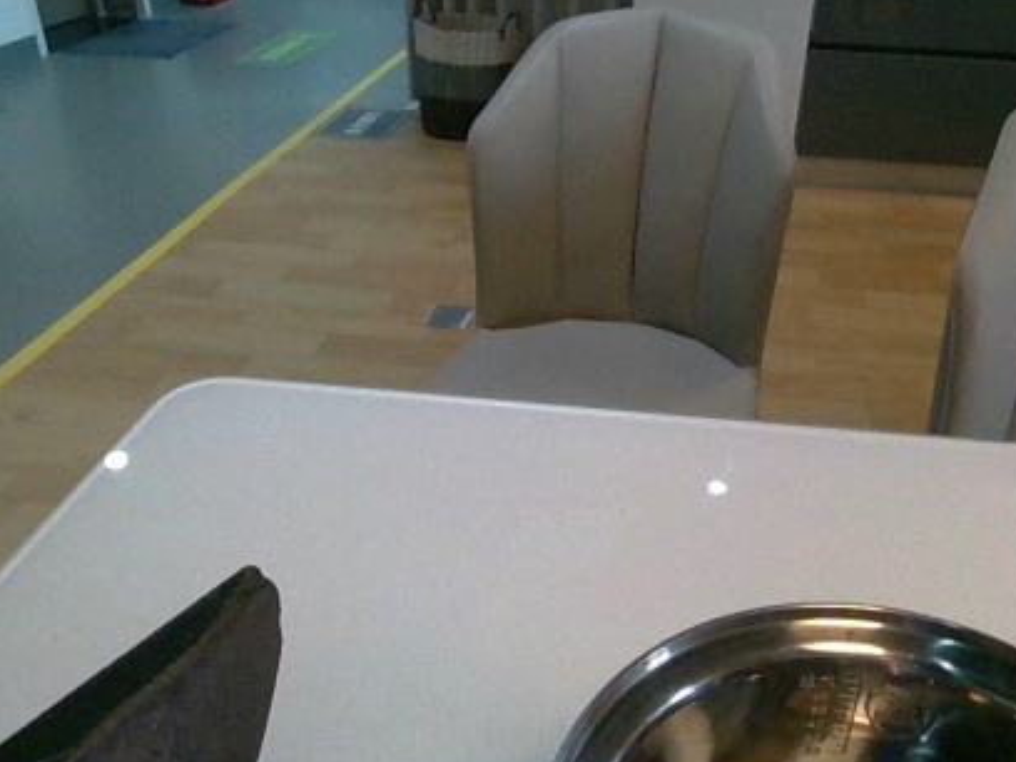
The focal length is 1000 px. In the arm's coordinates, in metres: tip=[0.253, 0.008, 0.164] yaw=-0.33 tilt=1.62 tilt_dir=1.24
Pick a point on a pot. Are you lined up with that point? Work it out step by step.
Pot: at (845, 703)
Where the gripper would land if it went straight down: below the picture
Error right in the picture ≈ 0.100 m
Error up in the picture ≈ 0.218 m
Picture right, in the arm's axes = (cos(yaw), sin(yaw)) = (cos(-0.33), sin(-0.33)) = (0.946, -0.324)
Picture up, in the arm's axes = (-sin(yaw), cos(yaw)) = (0.324, 0.946)
Move = error right × picture right + error up × picture up = 0.100 × (0.946, -0.324) + 0.218 × (0.324, 0.946) = (0.165, 0.174) m
Target = tip + move = (0.253, 0.008) + (0.165, 0.174) = (0.418, 0.182) m
Distance to move = √(0.165² + 0.174²) = 0.240 m
Lined up (within 0.02 m)? 0.240 ≥ 0.02, so no
